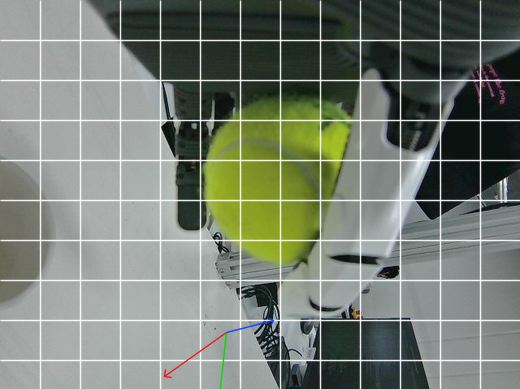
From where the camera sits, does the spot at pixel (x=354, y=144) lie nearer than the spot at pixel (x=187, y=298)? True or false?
true
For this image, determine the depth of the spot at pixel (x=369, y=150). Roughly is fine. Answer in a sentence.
That's 78mm.
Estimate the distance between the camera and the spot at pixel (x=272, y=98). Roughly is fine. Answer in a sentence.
Its depth is about 103mm.
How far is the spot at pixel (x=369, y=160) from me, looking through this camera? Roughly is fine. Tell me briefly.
About 79mm.
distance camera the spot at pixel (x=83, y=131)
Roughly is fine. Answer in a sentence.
It's 428mm away.
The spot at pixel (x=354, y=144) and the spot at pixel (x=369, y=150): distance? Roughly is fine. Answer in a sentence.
They're about 4mm apart.
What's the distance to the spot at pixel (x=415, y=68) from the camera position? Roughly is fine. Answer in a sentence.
It's about 66mm away.
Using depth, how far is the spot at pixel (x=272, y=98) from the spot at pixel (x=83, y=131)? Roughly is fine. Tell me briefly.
Close to 387mm.
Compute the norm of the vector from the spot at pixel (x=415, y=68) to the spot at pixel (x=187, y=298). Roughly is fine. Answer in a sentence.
It comes to 563mm.
